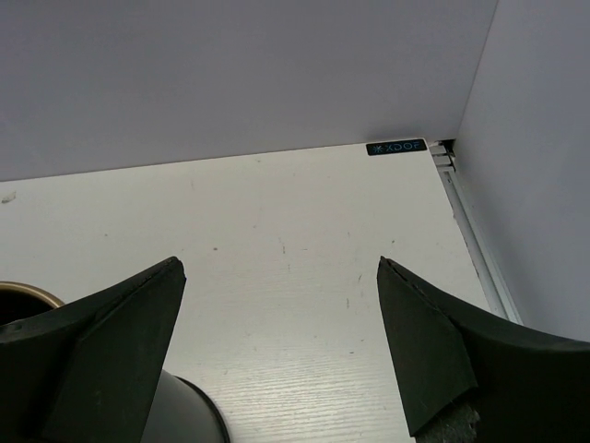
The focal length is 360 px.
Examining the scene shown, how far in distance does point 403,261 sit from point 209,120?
0.411m

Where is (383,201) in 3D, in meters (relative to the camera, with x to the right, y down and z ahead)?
(0.149, -0.042, 0.607)

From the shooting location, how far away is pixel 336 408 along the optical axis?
0.428 m

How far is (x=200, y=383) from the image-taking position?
1.515 ft

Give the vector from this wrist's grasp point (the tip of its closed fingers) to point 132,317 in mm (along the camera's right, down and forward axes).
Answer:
(-40, 9, -47)

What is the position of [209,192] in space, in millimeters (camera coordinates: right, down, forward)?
(-157, -63, 663)

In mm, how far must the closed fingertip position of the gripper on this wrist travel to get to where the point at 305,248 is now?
420

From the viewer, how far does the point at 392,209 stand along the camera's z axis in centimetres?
59.5

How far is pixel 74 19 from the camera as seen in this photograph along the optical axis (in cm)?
50.8

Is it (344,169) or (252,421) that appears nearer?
(252,421)

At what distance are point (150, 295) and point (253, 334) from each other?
0.400 m

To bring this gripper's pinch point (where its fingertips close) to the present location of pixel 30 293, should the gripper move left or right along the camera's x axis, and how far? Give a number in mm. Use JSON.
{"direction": "left", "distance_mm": 173}

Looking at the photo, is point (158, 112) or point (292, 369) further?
point (158, 112)

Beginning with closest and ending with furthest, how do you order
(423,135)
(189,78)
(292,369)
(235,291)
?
(292,369)
(235,291)
(189,78)
(423,135)

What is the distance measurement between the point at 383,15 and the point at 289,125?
23.4 cm

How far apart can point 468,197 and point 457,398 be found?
615 mm

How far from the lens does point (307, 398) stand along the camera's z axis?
1.437ft

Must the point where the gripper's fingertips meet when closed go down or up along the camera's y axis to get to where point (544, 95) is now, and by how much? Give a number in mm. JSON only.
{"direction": "up", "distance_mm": 174}

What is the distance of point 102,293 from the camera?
10.1 centimetres

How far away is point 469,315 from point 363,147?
632 millimetres

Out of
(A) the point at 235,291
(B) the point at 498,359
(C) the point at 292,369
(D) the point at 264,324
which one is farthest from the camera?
(A) the point at 235,291

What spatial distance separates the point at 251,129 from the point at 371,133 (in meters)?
0.226

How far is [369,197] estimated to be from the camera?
0.616m

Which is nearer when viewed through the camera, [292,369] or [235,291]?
[292,369]

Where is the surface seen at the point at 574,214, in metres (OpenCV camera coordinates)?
(0.310, -0.014, 0.395)

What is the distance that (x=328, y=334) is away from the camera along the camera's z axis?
483 mm

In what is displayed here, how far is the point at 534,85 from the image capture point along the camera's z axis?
445mm
